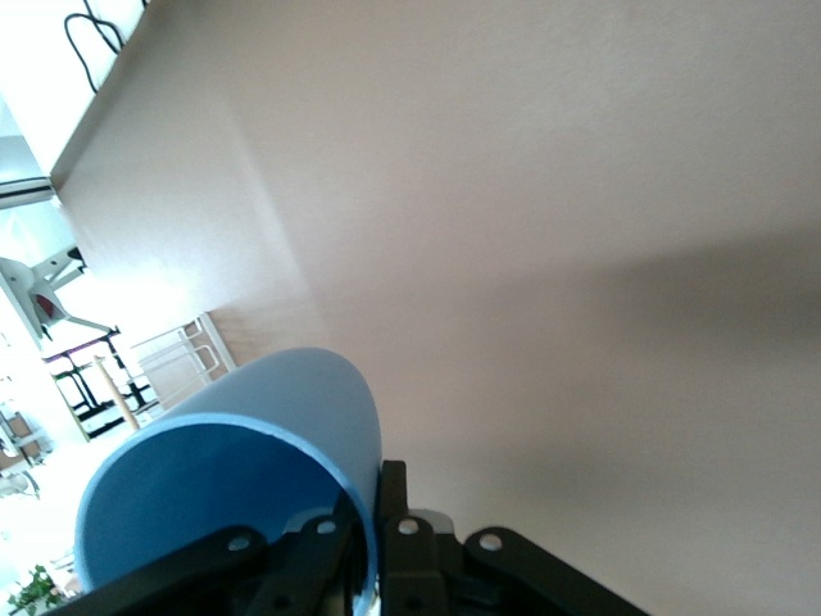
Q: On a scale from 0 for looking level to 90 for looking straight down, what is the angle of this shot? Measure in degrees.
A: 44°
